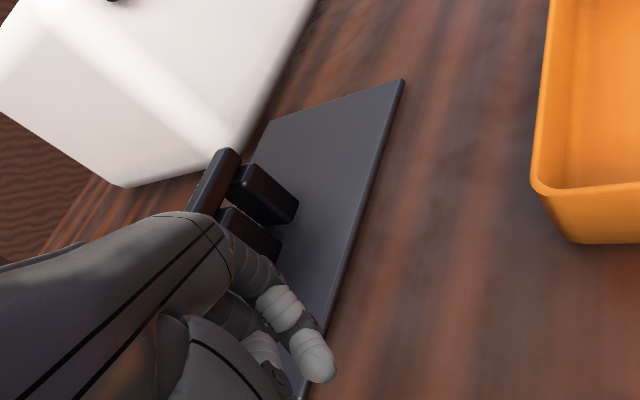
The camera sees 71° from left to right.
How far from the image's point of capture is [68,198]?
59.45 inches

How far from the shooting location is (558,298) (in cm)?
15.5

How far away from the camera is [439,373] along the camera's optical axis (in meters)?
0.17

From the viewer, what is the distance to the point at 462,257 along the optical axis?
0.19 m

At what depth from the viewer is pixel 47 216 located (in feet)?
4.78

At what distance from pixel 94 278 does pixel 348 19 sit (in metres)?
0.38

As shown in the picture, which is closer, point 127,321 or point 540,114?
point 127,321

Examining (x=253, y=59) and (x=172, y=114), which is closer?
(x=172, y=114)

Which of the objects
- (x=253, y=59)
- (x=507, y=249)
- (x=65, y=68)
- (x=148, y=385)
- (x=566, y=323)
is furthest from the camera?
(x=253, y=59)

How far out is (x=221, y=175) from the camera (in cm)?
24.2

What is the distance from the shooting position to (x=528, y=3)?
0.26 metres

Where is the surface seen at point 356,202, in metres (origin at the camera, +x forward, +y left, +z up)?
(0.241, -0.020, -0.001)

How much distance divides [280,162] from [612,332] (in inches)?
8.85

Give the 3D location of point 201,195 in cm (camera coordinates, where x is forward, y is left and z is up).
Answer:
(23.4, 6.2, 0.2)

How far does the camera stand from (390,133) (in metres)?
0.27

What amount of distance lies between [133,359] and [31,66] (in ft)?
1.10

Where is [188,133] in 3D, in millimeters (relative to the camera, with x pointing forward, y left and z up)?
(335, 99, 50)

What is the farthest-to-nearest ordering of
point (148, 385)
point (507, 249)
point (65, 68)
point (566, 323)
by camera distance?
point (65, 68) > point (507, 249) > point (566, 323) > point (148, 385)

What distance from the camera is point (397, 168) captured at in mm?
245

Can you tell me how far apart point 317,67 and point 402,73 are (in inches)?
4.26

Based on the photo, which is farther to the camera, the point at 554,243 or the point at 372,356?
the point at 372,356

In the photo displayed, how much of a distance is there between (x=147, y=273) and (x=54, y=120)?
0.37 meters

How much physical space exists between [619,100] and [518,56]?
68mm
